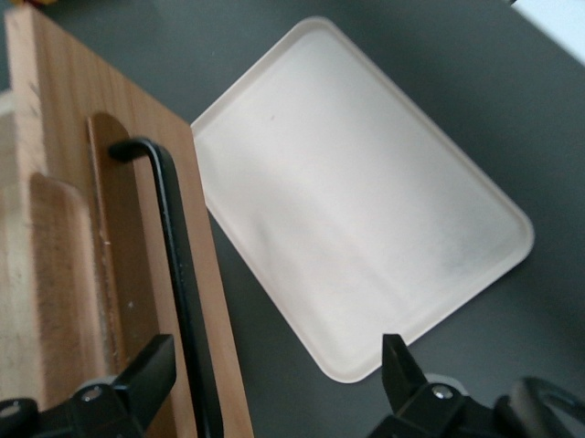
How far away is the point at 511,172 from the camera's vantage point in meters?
0.37

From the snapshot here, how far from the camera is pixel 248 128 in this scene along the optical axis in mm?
459

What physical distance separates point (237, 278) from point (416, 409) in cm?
37.3

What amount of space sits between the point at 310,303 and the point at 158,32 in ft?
1.46

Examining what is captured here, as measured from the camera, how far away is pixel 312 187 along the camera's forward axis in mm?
428

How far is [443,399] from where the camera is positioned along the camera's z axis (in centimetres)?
9.2

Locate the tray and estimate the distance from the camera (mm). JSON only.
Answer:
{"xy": [366, 210], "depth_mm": 408}

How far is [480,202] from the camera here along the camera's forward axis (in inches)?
14.80

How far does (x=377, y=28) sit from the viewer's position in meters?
0.43

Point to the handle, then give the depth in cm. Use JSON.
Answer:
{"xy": [177, 273], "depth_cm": 16.7}

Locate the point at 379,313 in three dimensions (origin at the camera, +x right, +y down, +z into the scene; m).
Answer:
(0.093, 0.105, 0.393)

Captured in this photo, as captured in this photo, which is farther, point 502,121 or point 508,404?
point 502,121

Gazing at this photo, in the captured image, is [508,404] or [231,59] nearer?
[508,404]

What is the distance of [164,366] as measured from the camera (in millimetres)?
130

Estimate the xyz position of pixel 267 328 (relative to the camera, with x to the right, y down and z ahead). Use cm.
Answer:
(-3.6, 13.3, 42.7)

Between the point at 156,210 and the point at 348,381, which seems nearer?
the point at 156,210

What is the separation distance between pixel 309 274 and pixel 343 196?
0.10m

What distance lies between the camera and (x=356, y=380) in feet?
1.28

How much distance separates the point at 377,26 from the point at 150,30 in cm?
33.3
